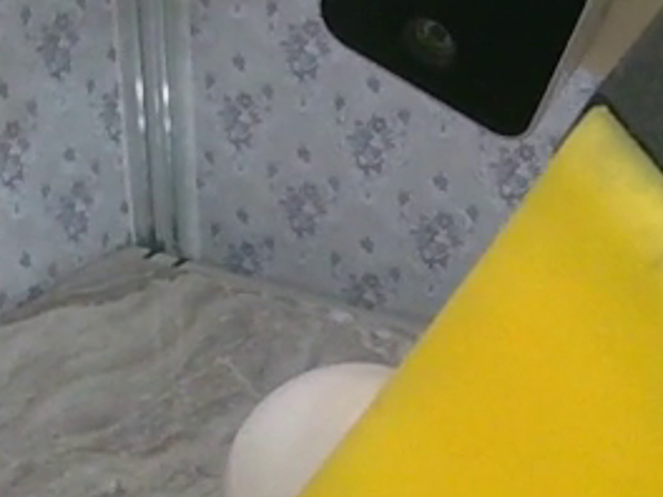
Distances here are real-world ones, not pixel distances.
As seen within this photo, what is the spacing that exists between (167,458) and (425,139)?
1.010 feet

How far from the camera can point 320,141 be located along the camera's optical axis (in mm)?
770

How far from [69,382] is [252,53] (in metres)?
0.296

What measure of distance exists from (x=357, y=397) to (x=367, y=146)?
0.674 meters

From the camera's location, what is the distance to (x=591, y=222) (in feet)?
0.197

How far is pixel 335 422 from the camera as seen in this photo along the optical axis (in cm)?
8.2

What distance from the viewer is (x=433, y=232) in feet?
2.465

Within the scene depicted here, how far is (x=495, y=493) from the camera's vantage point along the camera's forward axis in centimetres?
6.2

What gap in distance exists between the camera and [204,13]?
0.779 metres

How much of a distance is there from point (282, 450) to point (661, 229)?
37 millimetres

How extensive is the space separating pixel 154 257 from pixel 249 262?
85mm

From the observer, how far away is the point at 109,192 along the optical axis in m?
0.814

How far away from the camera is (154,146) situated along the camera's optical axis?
2.703 feet

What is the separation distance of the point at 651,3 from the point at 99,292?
2.086ft

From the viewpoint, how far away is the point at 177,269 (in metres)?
0.766

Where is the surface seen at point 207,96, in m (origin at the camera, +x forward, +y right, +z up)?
(0.807, -0.100, 0.122)

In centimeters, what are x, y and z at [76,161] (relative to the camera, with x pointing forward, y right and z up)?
(77.3, -19.6, 6.6)

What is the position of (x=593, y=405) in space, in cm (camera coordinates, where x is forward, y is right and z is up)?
(5.9, 1.6, -1.0)
